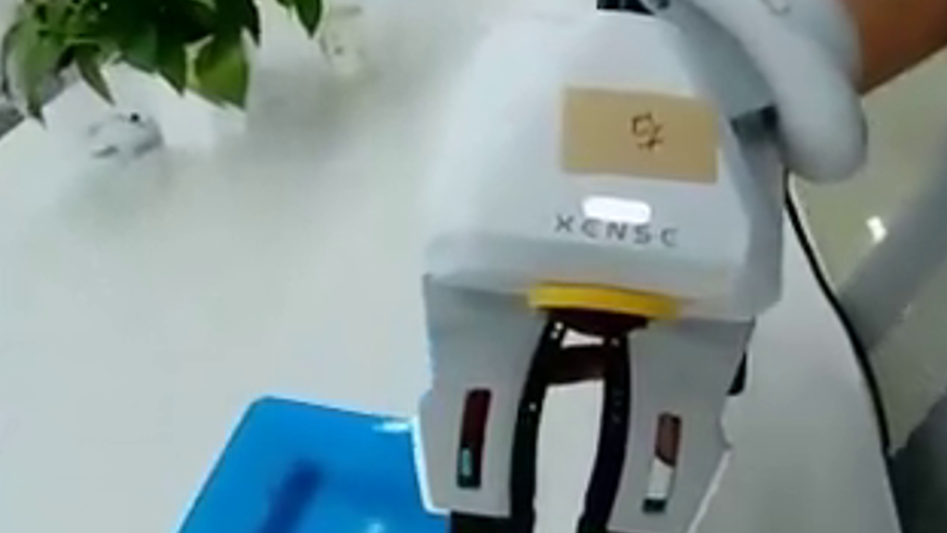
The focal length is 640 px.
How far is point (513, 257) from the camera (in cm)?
10.1
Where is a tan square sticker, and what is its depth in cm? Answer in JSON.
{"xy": [640, 129], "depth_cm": 10.1}
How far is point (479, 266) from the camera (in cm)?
10.4
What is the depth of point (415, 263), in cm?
46.4
